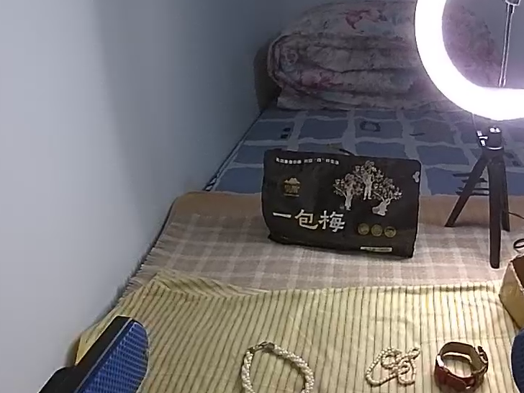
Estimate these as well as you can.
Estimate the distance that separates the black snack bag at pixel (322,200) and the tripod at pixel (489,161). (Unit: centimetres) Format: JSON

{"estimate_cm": 25.5}

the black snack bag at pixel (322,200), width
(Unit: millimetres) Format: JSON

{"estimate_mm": 142}

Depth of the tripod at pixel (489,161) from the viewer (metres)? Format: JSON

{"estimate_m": 0.620}

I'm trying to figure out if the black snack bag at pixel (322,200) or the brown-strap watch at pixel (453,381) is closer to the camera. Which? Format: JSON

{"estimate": "brown-strap watch"}

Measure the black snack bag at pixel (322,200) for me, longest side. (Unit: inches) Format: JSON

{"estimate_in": 9.3}

